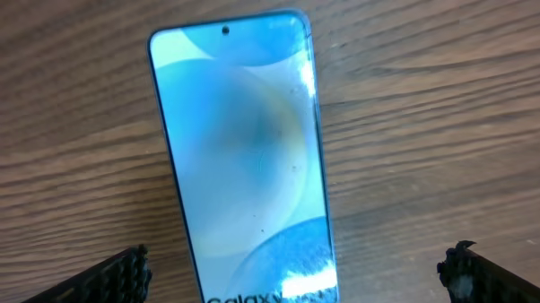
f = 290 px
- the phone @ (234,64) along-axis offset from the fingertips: 2.7 inches
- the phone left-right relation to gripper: left
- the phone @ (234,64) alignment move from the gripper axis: left 0.9 inches, up 2.1 inches
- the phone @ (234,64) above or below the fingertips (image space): above
